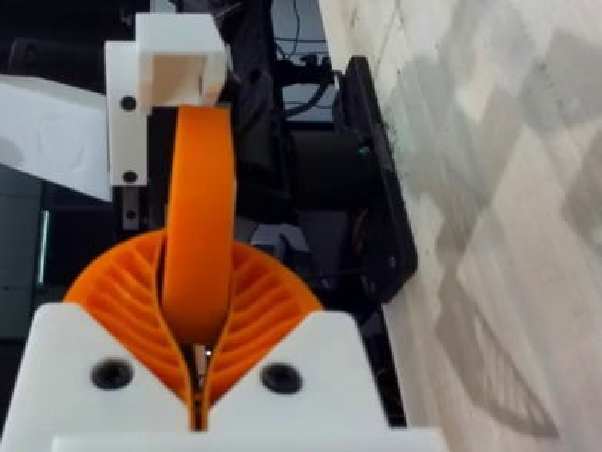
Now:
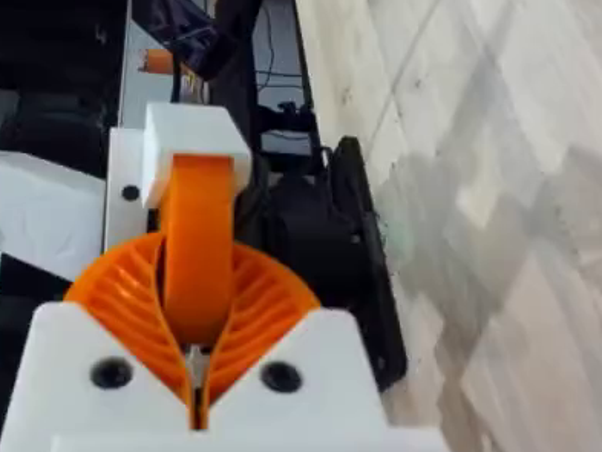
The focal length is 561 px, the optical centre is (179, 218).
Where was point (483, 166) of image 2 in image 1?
[477, 47]
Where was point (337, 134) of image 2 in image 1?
[347, 56]
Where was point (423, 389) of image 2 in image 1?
[430, 278]
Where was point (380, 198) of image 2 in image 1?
[388, 107]
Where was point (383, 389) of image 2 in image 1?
[400, 292]
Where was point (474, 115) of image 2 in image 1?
[467, 1]
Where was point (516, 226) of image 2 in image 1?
[509, 96]
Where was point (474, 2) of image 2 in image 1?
out of view
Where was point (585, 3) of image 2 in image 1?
out of view
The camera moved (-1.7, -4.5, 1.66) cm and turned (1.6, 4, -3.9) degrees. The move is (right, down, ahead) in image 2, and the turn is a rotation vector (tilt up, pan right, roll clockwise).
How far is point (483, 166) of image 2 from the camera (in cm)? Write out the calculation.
Match in image 1: (477, 47)
Lens distortion: small
Without the rotation = (477, 47) rotated by (-1.6, -4, 3.9) degrees = (436, 88)
Disparity in y = 88 - 166 = -78 px
Pixels from centre = 88 - 218 = -130 px
Depth = (focal length × move down - pixels from centre × move ahead) / disparity = (561 × (-4.5) - (-130) × 1.66) / (-78) = (-2524.5 - (-215.8)) / (-78) = -2308.7 / (-78) = 29.6 cm
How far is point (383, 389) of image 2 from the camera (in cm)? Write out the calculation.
Match in image 1: (400, 292)
Lens distortion: small
Without the rotation = (400, 292) rotated by (-1.6, -4, 3.9) degrees = (351, 319)
Disparity in y = 319 - 389 = -70 px
Pixels from centre = 319 - 218 = 101 px
Depth = (focal length × move down - pixels from centre × move ahead) / disparity = (561 × (-4.5) - 101 × 1.66) / (-70) = (-2524.5 - 167.66) / (-70) = -2692.16 / (-70) = 38.5 cm
